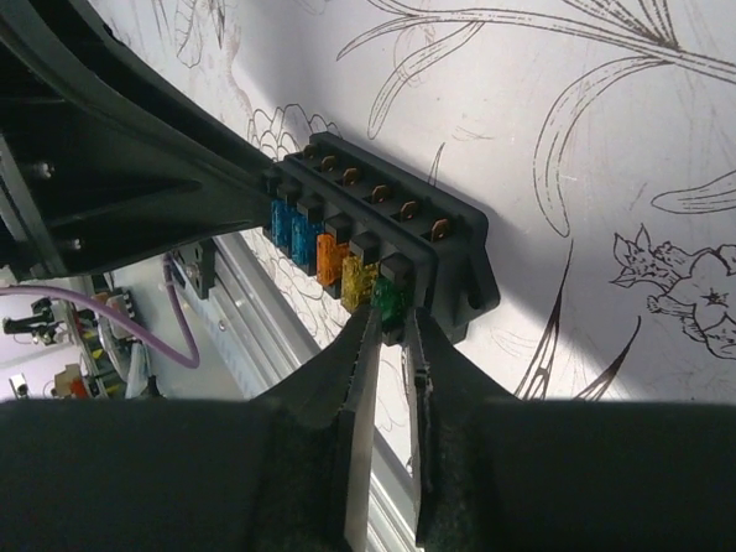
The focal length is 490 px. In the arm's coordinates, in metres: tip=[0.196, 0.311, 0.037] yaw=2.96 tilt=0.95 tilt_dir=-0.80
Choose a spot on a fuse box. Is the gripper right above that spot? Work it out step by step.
Fuse box: pixel (371, 224)
Where the gripper would land: (388, 313)
Offset right in the image ~ -0.015 m
Offset up in the image ~ 0.024 m
Image right, in the arm's axes = (cos(yaw), sin(yaw)) = (cos(2.96), sin(2.96)) = (-0.984, 0.181)
Image up, in the arm's axes = (-sin(yaw), cos(yaw)) = (-0.181, -0.984)
Move = offset right * image right + offset up * image up = -0.015 * (-0.984, 0.181) + 0.024 * (-0.181, -0.984) = (0.010, -0.026) m
New position = tip + move = (0.196, 0.311) + (0.010, -0.026) = (0.206, 0.285) m
Length of the move = sqrt(0.010**2 + (-0.026)**2) = 0.028 m
Lined up (within 0.02 m)? 0.028 >= 0.02, so no
